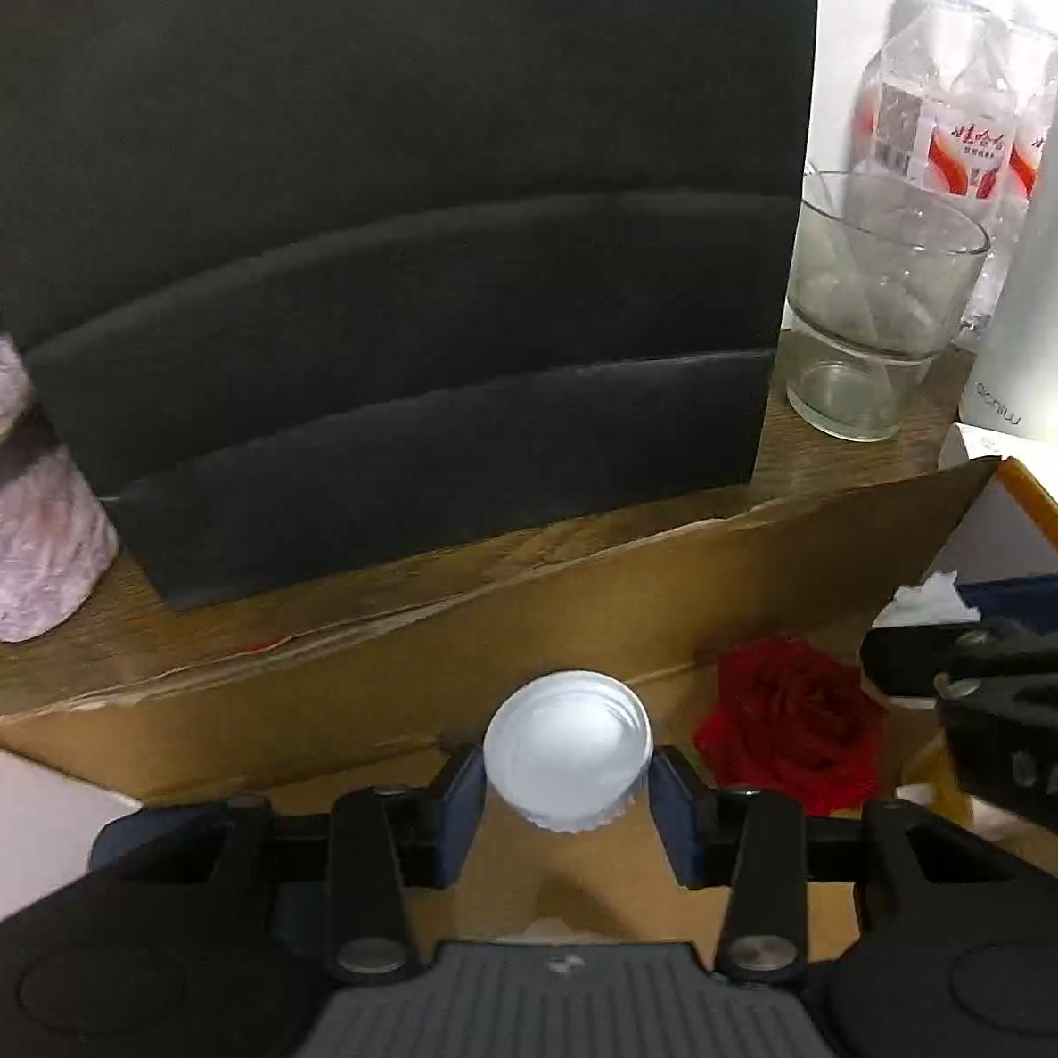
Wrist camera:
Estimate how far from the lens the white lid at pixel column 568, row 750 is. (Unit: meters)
0.148
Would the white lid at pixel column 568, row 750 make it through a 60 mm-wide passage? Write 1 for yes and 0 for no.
1
